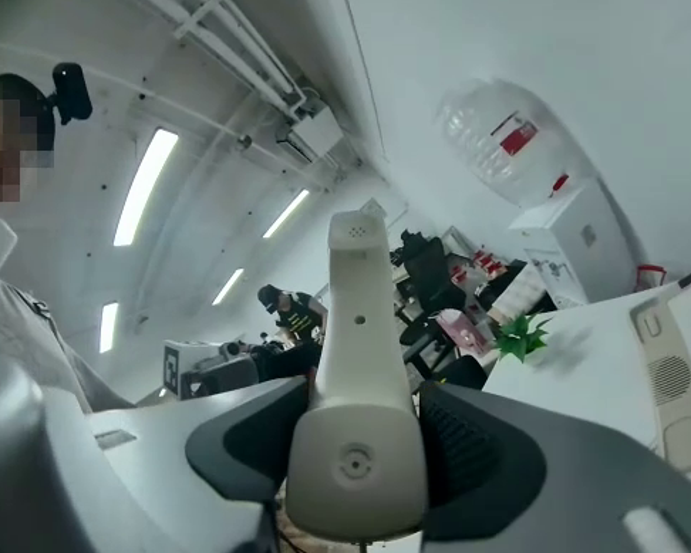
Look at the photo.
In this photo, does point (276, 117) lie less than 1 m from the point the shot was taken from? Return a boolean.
false

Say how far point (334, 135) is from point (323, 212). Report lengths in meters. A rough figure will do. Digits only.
2.2

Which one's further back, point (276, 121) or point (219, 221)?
point (219, 221)

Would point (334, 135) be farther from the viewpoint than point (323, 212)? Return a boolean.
false

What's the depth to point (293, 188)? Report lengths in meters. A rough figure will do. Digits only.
4.2

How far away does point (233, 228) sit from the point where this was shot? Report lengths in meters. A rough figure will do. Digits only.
4.0

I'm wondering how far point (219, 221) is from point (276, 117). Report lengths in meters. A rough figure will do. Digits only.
2.1

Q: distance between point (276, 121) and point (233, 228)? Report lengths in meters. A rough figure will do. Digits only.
2.3

